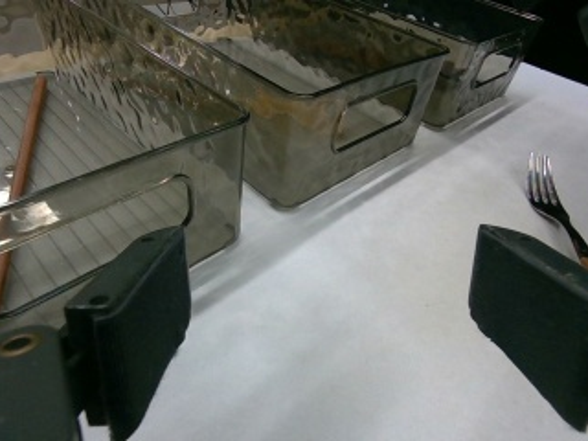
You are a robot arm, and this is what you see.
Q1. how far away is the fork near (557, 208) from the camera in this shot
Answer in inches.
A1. 10.7 in

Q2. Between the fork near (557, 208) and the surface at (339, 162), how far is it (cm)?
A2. 15.8 cm

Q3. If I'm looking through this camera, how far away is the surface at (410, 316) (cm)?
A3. 20.0 cm

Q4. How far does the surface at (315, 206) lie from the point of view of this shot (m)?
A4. 0.254 m

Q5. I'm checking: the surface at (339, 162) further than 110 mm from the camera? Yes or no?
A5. yes

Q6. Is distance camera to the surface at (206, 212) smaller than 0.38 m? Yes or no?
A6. yes

